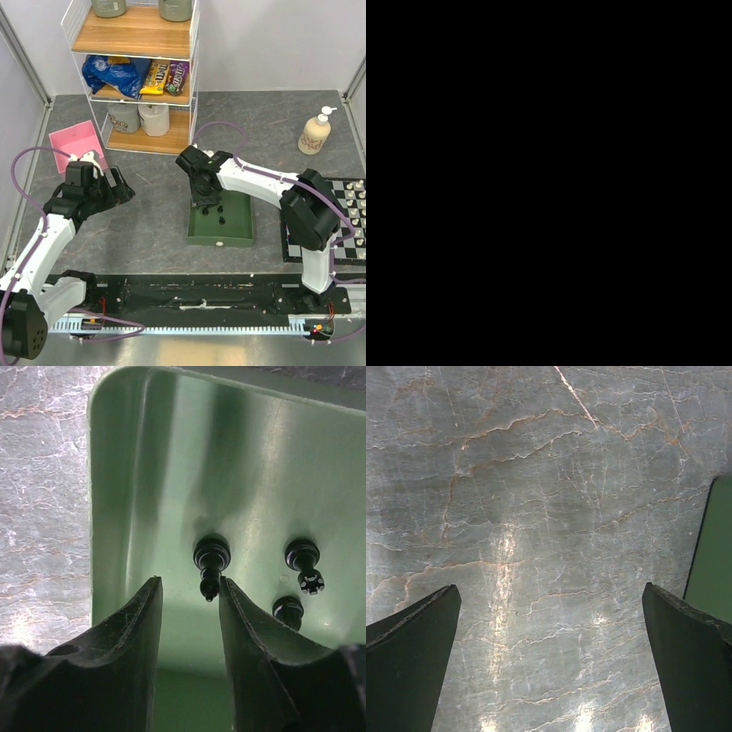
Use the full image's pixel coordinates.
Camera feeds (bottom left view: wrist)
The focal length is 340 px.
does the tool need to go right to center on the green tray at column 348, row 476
yes
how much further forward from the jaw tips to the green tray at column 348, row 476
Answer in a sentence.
For the fingertips to be even with the green tray at column 348, row 476, the arm must advance 3.9 centimeters.
